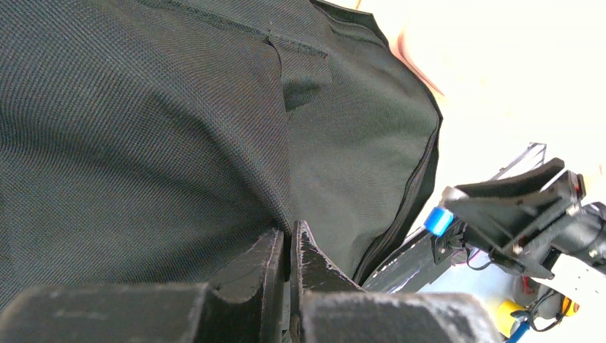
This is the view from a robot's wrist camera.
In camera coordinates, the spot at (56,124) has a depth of 5.2 in.
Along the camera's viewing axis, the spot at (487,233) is 15.0 in out.
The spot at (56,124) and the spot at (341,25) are 7.7 in apart.
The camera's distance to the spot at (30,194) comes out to 5.8 in.
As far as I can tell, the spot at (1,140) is 5.2 in from the camera.
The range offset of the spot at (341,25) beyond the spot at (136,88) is 4.1 in.
